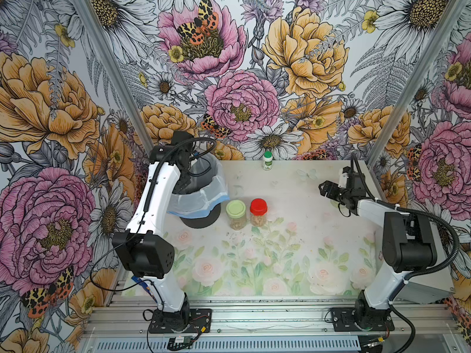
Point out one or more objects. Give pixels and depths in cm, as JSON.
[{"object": "red-lid peanut jar", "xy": [258, 206], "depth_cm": 92.8}, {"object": "small green-cap white bottle", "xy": [268, 156], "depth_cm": 113.3}, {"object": "aluminium front rail frame", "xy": [237, 327], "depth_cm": 74.5}]
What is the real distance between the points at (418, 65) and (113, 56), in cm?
117.2
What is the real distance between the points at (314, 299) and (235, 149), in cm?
79.0
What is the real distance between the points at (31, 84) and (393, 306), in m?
1.11
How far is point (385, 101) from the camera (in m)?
1.01
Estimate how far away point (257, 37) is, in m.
0.81
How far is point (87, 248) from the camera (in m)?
0.75
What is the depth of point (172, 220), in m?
1.00
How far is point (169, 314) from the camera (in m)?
0.64
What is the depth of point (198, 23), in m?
0.78
